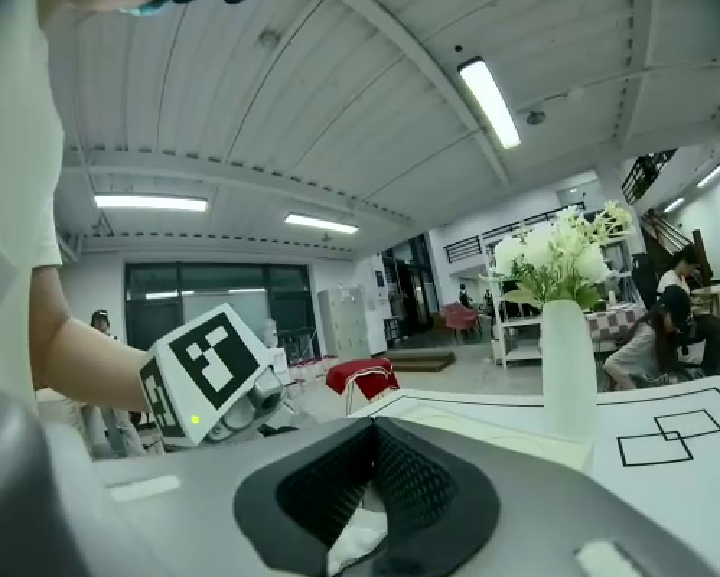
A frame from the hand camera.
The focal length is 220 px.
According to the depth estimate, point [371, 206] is 3.16m from the camera.
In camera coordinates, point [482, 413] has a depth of 0.33m.
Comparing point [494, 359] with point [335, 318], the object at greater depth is point [335, 318].
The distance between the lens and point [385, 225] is 3.80m.
